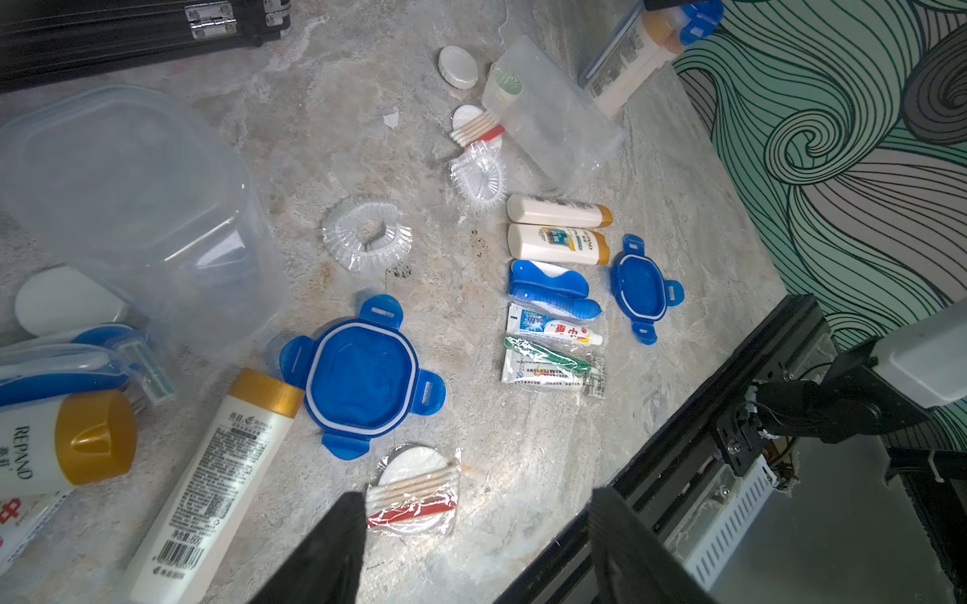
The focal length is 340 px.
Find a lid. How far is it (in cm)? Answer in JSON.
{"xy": [95, 433], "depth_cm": 16.2}
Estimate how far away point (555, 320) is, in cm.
34.9
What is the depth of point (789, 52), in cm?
54.1
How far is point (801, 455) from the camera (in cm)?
47.4
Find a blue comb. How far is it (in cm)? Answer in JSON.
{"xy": [545, 275], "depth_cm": 35.7}
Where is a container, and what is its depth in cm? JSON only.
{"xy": [129, 187], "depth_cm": 11.8}
